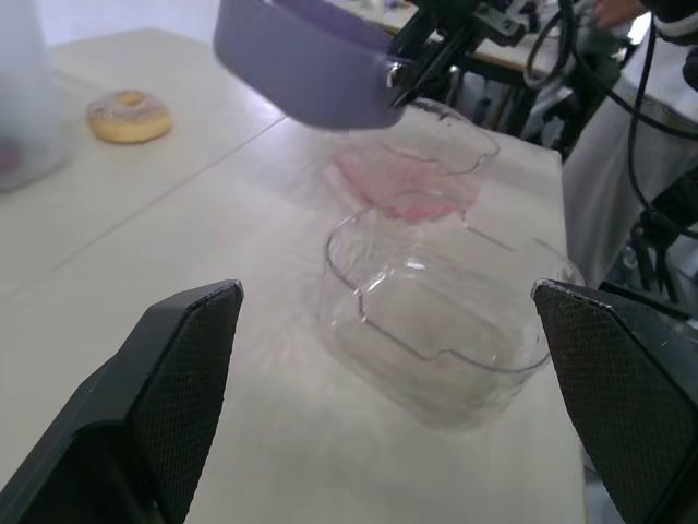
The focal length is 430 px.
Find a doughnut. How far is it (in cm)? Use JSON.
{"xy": [129, 116], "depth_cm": 45.4}
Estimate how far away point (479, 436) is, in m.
0.27
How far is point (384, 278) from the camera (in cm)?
37.0
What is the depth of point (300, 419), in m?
0.26
